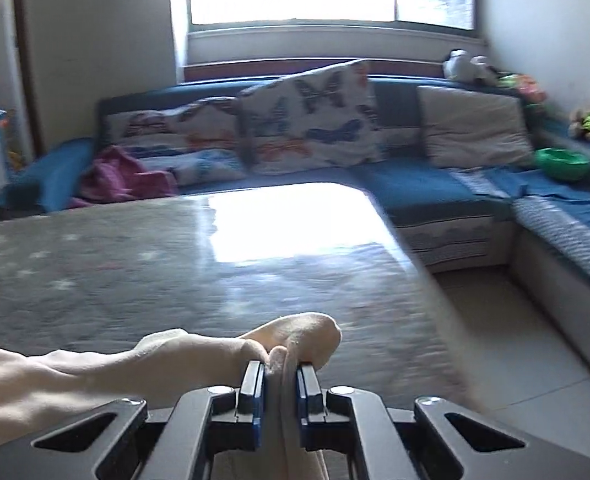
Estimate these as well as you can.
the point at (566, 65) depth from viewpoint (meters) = 1.78
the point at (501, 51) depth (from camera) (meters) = 2.36
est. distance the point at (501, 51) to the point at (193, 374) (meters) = 2.98
